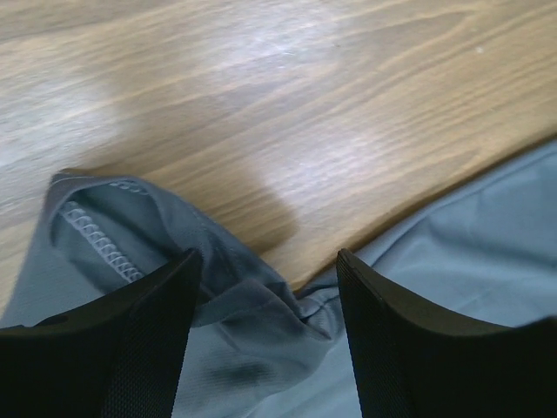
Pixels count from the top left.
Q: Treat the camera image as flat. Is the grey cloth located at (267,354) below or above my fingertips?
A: Below.
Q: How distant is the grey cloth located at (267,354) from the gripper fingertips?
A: About 2.6 inches.
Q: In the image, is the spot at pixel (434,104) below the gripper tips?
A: No.
